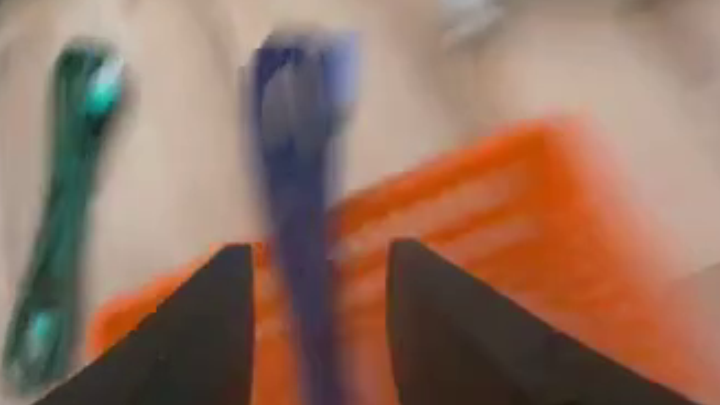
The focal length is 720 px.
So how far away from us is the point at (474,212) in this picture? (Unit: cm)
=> 21.4 centimeters
